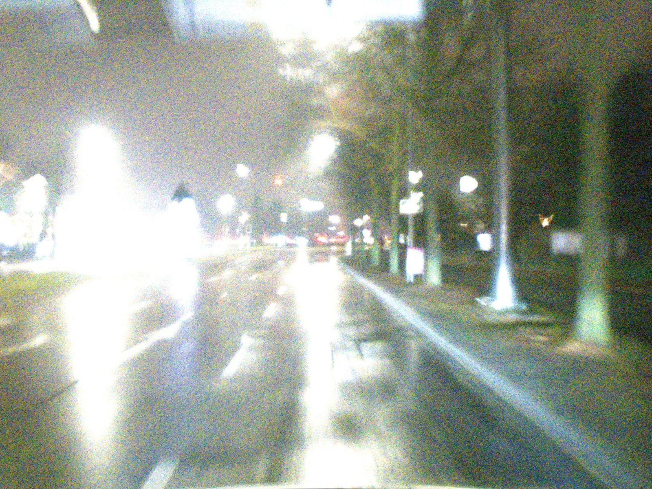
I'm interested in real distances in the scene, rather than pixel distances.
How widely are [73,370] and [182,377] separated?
1486mm

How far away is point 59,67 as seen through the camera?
1279cm

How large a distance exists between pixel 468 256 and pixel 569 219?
10.1 m

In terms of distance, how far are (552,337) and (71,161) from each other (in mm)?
56055

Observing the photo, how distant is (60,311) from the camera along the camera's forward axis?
48.2 feet

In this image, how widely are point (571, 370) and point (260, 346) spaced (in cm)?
461

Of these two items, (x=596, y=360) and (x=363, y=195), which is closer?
(x=596, y=360)

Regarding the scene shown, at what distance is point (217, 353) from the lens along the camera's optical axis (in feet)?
30.2

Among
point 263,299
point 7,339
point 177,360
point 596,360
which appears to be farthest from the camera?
point 263,299

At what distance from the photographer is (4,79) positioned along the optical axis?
499 inches

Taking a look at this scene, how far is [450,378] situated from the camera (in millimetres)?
7838

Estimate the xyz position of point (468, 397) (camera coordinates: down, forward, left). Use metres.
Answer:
(1.48, 6.67, -1.45)

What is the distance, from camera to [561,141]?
88.5 feet

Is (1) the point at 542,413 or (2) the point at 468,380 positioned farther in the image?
(2) the point at 468,380

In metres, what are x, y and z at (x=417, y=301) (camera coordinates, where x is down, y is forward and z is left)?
(1.29, 15.57, -2.17)

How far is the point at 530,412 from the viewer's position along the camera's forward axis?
604 cm

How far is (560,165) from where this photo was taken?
1082 inches

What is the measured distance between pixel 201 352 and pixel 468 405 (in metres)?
4.33

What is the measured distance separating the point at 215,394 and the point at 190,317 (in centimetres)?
698

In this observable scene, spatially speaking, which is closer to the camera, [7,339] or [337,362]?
[337,362]

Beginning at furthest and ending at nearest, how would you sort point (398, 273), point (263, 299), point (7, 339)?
point (398, 273)
point (263, 299)
point (7, 339)

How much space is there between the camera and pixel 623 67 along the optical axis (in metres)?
7.20

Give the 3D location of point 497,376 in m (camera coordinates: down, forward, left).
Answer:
(1.40, 7.32, -1.91)
